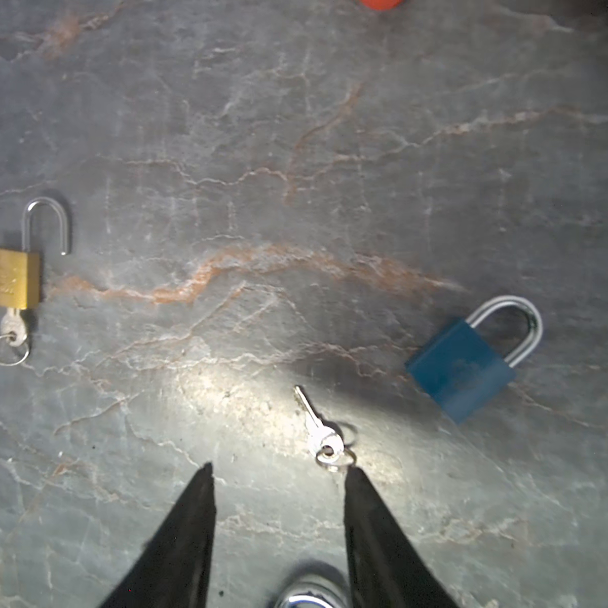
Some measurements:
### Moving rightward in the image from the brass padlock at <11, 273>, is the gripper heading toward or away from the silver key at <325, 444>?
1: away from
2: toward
2

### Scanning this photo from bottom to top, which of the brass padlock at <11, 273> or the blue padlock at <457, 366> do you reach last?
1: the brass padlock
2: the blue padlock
1

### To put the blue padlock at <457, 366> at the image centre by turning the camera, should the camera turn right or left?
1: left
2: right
2

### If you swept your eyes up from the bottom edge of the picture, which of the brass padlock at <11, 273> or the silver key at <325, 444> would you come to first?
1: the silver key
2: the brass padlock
1

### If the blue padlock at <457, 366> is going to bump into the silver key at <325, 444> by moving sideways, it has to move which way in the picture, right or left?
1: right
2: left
2

